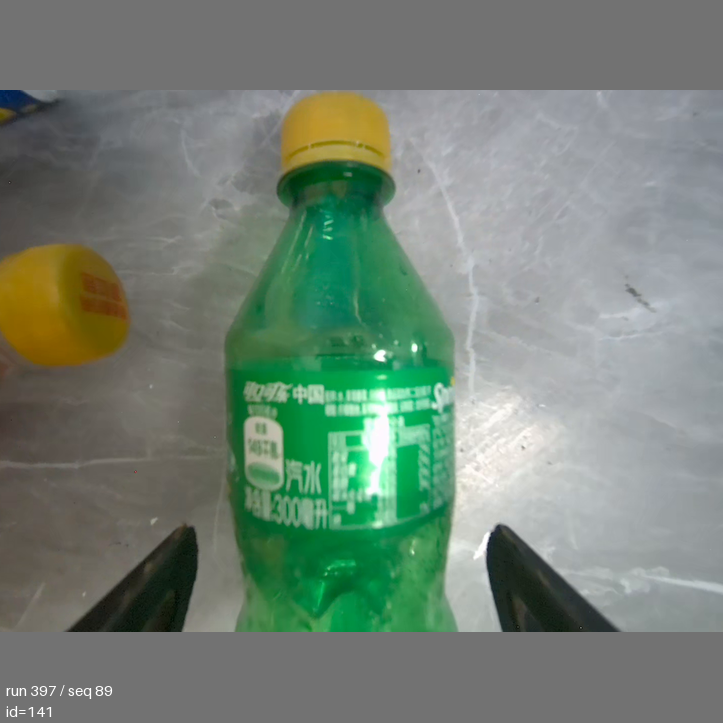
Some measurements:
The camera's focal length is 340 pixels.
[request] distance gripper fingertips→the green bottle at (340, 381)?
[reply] 0.054 m
